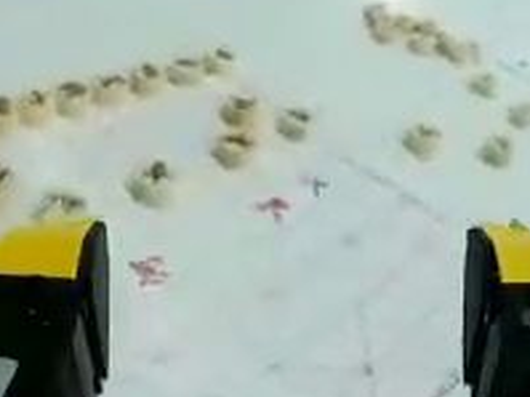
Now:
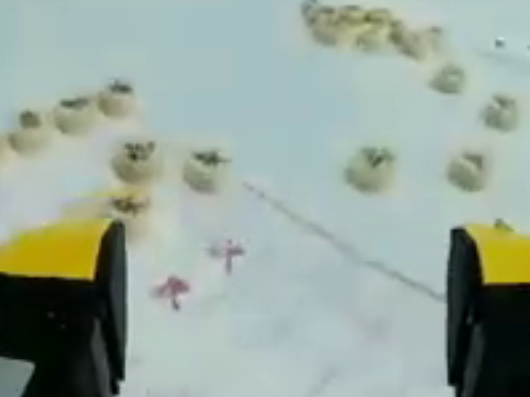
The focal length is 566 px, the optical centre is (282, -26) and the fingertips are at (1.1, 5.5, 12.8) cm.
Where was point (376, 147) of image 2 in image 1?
[427, 124]
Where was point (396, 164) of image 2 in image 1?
[440, 140]
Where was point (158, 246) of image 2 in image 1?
[260, 174]
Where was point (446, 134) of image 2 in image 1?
[479, 124]
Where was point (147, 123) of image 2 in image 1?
[245, 85]
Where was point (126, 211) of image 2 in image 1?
[239, 145]
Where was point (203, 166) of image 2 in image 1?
[296, 120]
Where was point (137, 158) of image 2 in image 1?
[243, 108]
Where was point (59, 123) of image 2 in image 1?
[172, 77]
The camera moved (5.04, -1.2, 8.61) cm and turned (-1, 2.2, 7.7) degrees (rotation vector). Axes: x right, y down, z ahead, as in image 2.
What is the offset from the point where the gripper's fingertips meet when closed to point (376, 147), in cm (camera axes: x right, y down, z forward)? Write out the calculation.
In image 1: (427, 124)
Lens distortion: small
Without the rotation = (427, 124) rotated by (1, -2.2, -7.7) degrees = (421, 93)
Shift in y = 93 − 147 = -54 px
Pixels from centre = 93 − (-26) = 119 px
Depth = (focal length × move down − pixels from centre × move ahead) ÷ shift = (566 × (-1.2) − 119 × 8.61) ÷ (-54) = (-679.2 − 1024.59) ÷ (-54) = -1703.79 ÷ (-54) = 31.6 cm
Right of the camera ≈ 5.5 cm
Down from the camera ≈ 10.1 cm
From the fingertips = (right, down, depth) − fingertips = (5.5, 10.1, 31.6) − (1.1, 5.5, 12.8) = (4.4, 4.6, 18.8) cm
Between the fingers? no
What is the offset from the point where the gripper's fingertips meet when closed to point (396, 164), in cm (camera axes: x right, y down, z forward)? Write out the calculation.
In image 1: (440, 140)
Lens distortion: large, but it mostly cancels out here
Without the rotation = (440, 140) rotated by (1, -2.2, -7.7) degrees = (436, 107)
Shift in y = 107 − 164 = -57 px
Pixels from centre = 107 − (-26) = 133 px
Depth = (focal length × move down − pixels from centre × move ahead) ÷ shift = (566 × (-1.2) − 133 × 8.61) ÷ (-57) = (-679.2 − 1145.13) ÷ (-57) = -1824.33 ÷ (-57) = 32.0 cm
Right of the camera ≈ 6.8 cm
Down from the camera ≈ 11.4 cm
From the fingertips = (right, down, depth) − fingertips = (6.8, 11.4, 32.0) − (1.1, 5.5, 12.8) = (5.7, 5.9, 19.2) cm
Between the fingers? no
